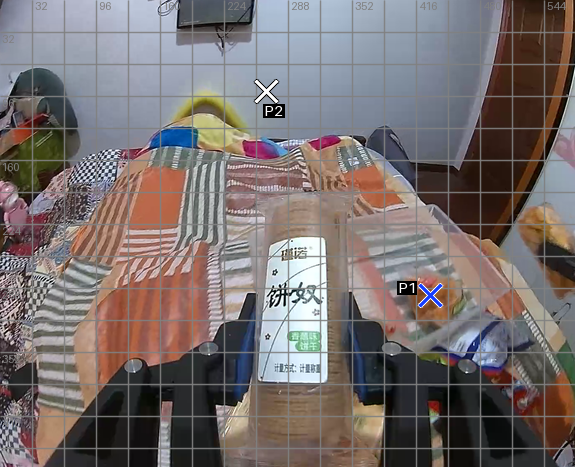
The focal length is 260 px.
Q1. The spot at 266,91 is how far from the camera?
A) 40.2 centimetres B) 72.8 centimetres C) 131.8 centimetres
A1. C

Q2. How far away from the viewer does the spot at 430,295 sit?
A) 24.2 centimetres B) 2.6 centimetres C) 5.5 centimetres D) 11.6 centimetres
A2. A

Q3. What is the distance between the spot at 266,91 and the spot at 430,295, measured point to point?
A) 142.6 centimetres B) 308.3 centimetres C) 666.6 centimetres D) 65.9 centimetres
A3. A

